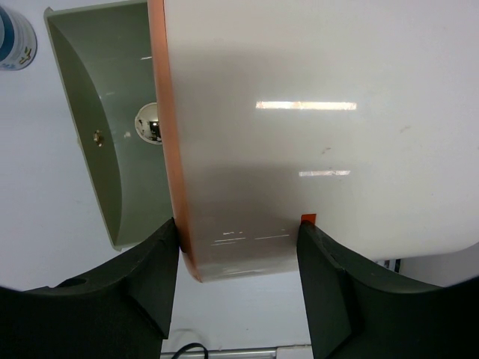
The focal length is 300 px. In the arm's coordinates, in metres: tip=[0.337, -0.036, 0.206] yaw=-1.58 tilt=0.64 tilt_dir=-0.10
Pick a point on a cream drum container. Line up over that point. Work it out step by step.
Cream drum container: pixel (299, 134)
Going straight down, the gripper lands at: (239, 225)
Gap right in the picture ≈ 0.023 m
Gap up in the picture ≈ 0.046 m
Picture right, in the arm's axes = (cos(yaw), sin(yaw)) = (cos(-1.58), sin(-1.58)) = (-0.009, -1.000)
Picture up, in the arm's axes = (-sin(yaw), cos(yaw)) = (1.000, -0.009)
Move = gap right * picture right + gap up * picture up = 0.023 * (-0.009, -1.000) + 0.046 * (1.000, -0.009) = (0.046, -0.023) m
Goal = tip + move = (0.337, -0.036) + (0.046, -0.023) = (0.383, -0.059) m
Distance to move = sqrt(0.046^2 + (-0.023)^2) = 0.051 m
Lined up before moving (within 0.02 m)? 0.051 >= 0.02, so no
